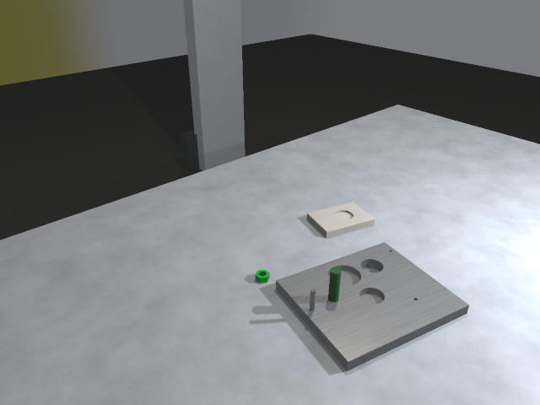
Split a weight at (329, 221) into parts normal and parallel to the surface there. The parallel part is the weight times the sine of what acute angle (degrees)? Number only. 0
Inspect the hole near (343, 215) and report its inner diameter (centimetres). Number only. 3.4
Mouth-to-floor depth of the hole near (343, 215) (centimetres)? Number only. 0.4
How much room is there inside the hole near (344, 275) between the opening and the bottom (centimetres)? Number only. 0.9
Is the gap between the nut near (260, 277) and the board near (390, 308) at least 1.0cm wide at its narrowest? Yes
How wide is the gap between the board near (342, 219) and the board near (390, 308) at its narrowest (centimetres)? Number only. 7.1
